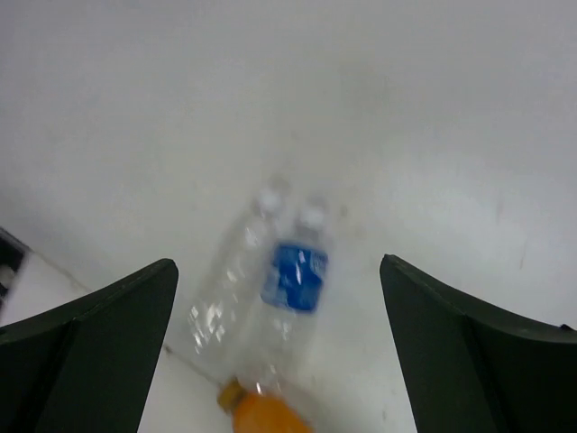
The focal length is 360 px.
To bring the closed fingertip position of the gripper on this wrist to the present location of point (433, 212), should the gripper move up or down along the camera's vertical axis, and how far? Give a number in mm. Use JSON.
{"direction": "up", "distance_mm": 27}

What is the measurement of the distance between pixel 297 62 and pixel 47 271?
18.13 inches

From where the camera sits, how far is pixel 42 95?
536 millimetres

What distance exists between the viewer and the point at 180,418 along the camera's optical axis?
0.460 metres

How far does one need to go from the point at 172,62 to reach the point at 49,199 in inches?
10.76

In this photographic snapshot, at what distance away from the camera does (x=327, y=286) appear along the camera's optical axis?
429 mm

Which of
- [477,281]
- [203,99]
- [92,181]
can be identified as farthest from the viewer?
[92,181]

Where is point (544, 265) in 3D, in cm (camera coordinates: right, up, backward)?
(27.5, -5.0, -38.1)

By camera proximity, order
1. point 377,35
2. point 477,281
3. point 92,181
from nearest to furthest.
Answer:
point 477,281 → point 377,35 → point 92,181

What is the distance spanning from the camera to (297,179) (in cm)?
44.3

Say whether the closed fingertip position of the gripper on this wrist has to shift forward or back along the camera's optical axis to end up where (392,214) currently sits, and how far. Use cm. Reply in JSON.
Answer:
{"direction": "forward", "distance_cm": 26.8}

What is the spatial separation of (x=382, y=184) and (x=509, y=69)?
0.623 ft

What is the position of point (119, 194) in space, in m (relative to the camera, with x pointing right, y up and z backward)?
(-0.240, 0.035, -0.498)

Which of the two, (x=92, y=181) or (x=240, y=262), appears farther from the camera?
(x=92, y=181)

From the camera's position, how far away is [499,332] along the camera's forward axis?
0.068 meters

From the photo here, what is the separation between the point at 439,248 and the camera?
15.92 inches

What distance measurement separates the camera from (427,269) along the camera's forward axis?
1.333 feet

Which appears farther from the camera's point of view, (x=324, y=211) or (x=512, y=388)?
(x=324, y=211)

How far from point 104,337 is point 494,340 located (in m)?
0.092

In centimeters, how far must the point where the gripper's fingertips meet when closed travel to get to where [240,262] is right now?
31.2

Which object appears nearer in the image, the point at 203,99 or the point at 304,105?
the point at 304,105

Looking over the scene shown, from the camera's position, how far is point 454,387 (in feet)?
0.276

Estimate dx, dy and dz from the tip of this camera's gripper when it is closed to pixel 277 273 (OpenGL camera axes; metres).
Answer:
(-0.009, -0.040, -0.240)

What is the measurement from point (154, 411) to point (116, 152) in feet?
1.176

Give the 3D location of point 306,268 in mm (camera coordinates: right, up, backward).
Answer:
(18, -53, -382)

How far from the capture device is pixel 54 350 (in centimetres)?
7.4

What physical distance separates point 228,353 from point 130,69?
1.365 ft
